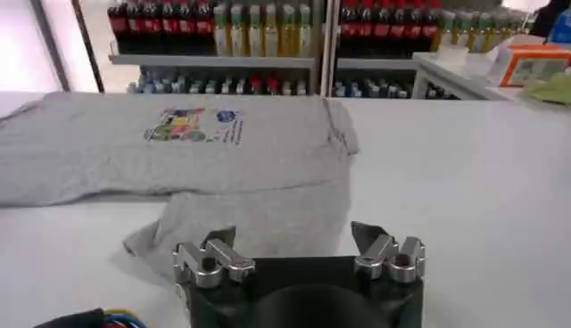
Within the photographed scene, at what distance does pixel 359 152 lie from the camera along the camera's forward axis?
0.426 meters

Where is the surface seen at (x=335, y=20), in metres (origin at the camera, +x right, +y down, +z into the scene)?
(0.174, -0.560, 1.108)

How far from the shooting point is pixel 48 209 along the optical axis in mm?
306

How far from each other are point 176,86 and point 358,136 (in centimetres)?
114.1

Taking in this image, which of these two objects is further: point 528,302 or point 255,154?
point 255,154

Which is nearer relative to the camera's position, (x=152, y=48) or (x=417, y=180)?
(x=417, y=180)

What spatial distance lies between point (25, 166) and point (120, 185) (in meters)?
0.149

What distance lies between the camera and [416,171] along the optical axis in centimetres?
38.6

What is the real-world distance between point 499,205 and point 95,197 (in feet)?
1.475

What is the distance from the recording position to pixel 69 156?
396mm

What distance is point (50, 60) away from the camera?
6.080 feet

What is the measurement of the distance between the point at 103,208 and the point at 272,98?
39.8 cm

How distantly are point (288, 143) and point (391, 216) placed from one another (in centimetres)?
19.3

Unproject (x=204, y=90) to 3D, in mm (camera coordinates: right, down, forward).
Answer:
(-413, -387, 1445)

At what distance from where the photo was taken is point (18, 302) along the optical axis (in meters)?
0.216

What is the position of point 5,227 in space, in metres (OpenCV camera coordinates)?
(-0.272, 0.056, 0.281)

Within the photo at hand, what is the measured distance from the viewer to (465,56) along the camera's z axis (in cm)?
104.5

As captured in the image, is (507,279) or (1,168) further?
(1,168)

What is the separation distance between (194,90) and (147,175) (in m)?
1.119

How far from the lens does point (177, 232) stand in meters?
0.279

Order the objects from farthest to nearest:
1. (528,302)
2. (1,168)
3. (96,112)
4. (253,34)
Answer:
1. (253,34)
2. (96,112)
3. (1,168)
4. (528,302)

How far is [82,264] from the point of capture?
0.246 m

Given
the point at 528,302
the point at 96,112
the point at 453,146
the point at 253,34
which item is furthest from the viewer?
the point at 253,34
